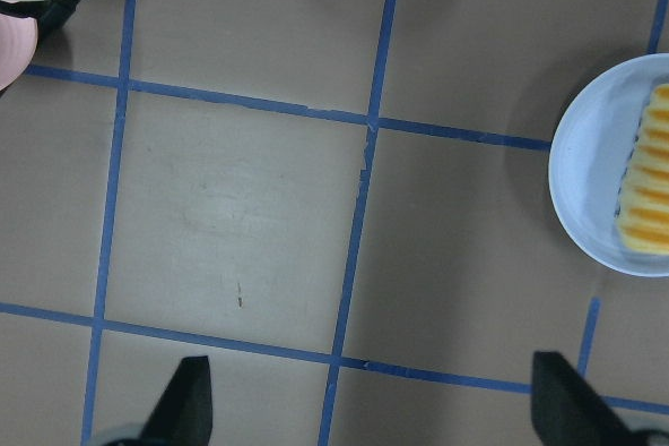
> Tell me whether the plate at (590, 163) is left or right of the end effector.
right
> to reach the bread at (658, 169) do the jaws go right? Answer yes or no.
Yes
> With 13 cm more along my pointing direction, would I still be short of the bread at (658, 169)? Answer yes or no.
Yes
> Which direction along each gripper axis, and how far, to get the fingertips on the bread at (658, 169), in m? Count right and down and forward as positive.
0.275, -0.030, 0.306
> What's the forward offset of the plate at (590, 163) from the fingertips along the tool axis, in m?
0.340
